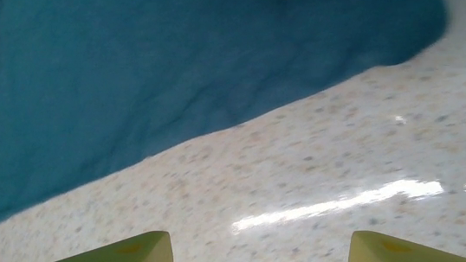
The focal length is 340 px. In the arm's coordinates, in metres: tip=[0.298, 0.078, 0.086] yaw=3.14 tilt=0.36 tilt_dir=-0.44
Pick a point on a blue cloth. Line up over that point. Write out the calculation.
Blue cloth: at (139, 32)
Going straight down, the gripper lands at: (311, 147)
Error right in the image ≈ -0.089 m
Error up in the image ≈ 0.053 m
Image right, in the arm's axes = (cos(yaw), sin(yaw)) = (cos(3.14), sin(3.14)) = (-1.000, 0.002)
Image up, in the arm's axes = (-sin(yaw), cos(yaw)) = (-0.002, -1.000)
Move = error right * image right + error up * image up = -0.089 * (-1.000, 0.002) + 0.053 * (-0.002, -1.000) = (0.089, -0.053) m
Goal = tip + move = (0.298, 0.078) + (0.089, -0.053) = (0.387, 0.025) m
Length of the move = sqrt(0.089^2 + (-0.053)^2) = 0.104 m
Lined up before moving (within 0.02 m)? 0.104 >= 0.02, so no
